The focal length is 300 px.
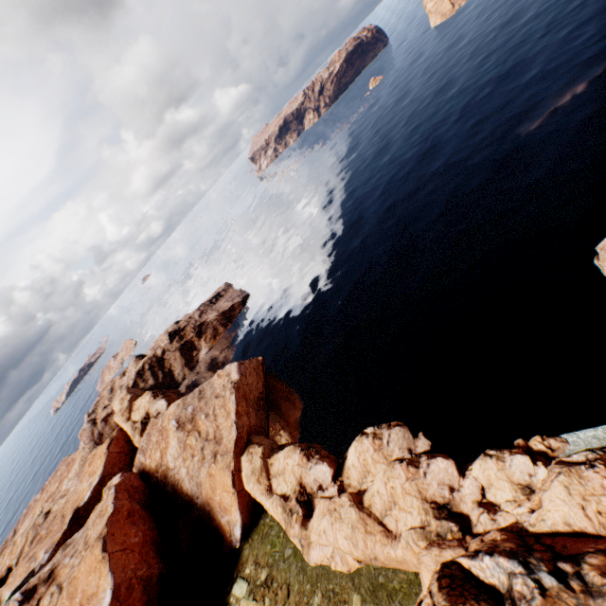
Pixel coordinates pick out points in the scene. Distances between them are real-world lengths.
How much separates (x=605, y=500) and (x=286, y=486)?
981 inches

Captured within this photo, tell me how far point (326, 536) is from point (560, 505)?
1750cm

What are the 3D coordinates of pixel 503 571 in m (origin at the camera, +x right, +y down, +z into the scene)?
(9.89, 13.26, 14.97)

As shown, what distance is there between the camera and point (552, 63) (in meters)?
49.2

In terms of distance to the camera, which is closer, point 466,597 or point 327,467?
point 466,597

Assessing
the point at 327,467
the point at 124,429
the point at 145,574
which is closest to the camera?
the point at 327,467

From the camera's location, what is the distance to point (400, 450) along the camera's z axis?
28422 mm

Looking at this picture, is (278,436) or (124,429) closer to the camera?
(278,436)

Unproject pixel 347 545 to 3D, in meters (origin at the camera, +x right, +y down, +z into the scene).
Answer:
(3.50, 18.87, 23.55)

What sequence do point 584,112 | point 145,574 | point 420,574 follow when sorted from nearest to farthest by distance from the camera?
1. point 420,574
2. point 145,574
3. point 584,112

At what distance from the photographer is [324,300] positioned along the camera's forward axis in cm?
5406

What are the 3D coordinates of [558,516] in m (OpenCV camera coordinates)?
(14.01, 11.73, 16.64)

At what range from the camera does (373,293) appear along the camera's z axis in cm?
4591

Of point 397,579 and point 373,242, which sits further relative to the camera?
point 373,242

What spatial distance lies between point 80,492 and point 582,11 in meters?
125

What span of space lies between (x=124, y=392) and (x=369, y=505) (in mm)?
66883

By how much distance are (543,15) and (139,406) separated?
115544 millimetres

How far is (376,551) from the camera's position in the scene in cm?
2220

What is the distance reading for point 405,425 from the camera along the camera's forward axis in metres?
29.3

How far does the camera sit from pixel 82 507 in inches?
2036

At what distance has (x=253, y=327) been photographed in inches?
2660

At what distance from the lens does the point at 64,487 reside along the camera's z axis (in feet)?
234

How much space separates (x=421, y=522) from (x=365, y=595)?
6.80 metres
